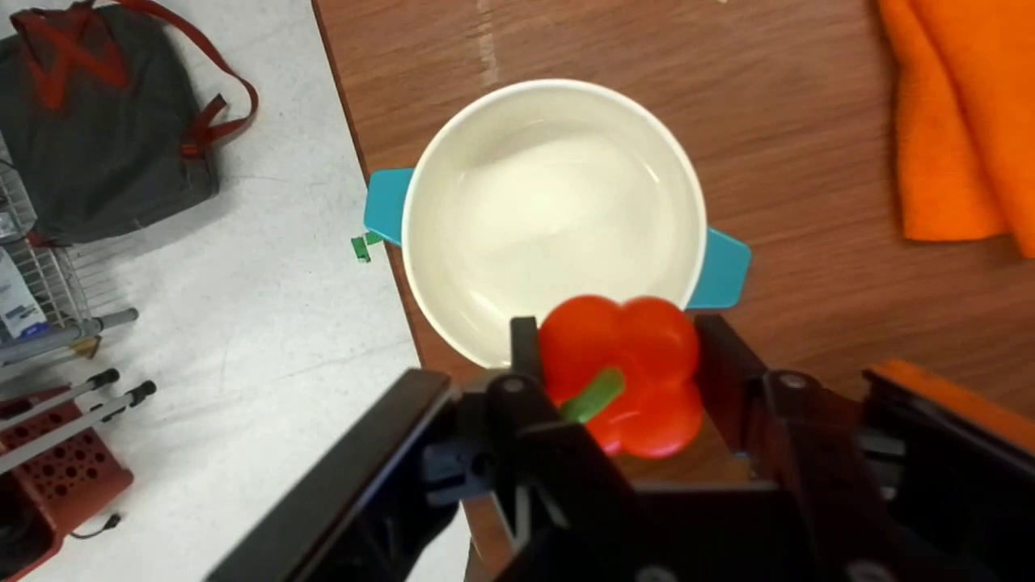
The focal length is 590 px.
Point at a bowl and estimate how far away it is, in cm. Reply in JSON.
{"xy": [550, 194], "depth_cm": 29.2}
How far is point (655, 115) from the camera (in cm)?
28.0
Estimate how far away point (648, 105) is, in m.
0.280
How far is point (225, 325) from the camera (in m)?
1.097
